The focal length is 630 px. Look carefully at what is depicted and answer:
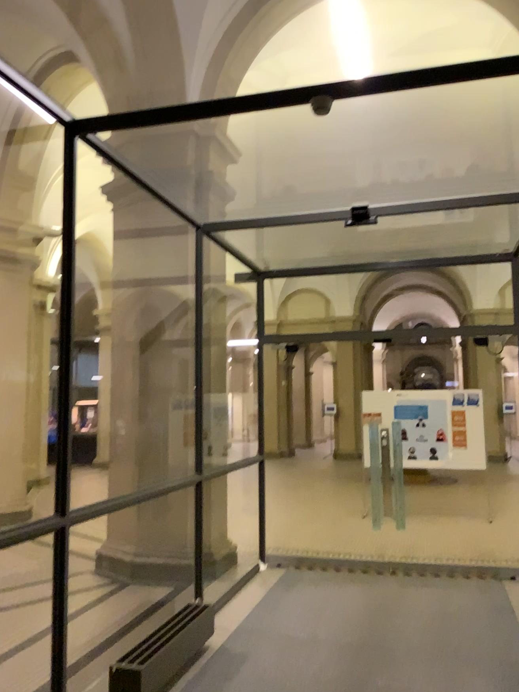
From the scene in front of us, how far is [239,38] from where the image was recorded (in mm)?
2751

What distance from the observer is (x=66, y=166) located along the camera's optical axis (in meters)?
3.36

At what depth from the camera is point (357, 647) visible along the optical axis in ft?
14.6

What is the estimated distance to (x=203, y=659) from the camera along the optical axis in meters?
4.34

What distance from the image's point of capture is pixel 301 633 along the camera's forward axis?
4.68 meters

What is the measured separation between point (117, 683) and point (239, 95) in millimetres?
3150

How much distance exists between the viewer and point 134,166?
3.84m

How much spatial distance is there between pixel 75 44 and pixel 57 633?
2696 mm

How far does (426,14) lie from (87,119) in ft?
5.78

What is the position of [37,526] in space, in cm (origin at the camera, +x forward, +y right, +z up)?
(297, -104, -84)

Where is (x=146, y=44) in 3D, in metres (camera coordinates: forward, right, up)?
(2.67, -0.48, 1.29)

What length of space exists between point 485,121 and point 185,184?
2.01 m

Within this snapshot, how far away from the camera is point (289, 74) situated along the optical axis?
2955 millimetres

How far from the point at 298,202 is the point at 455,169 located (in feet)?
3.62

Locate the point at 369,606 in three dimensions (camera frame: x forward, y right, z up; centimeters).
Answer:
(501, 87, -204)

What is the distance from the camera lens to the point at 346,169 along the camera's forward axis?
392 cm

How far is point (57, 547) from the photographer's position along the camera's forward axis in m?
3.14

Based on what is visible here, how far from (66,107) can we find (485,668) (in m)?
4.21
